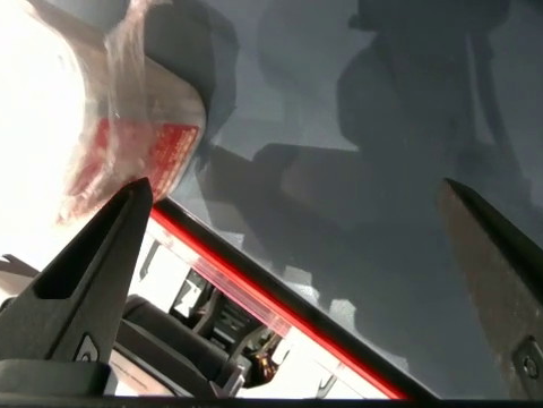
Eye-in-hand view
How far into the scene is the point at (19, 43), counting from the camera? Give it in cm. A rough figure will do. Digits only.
8
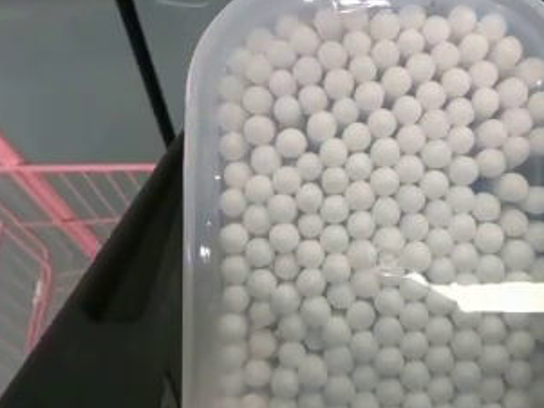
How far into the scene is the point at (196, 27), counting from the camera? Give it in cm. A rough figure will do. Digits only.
207
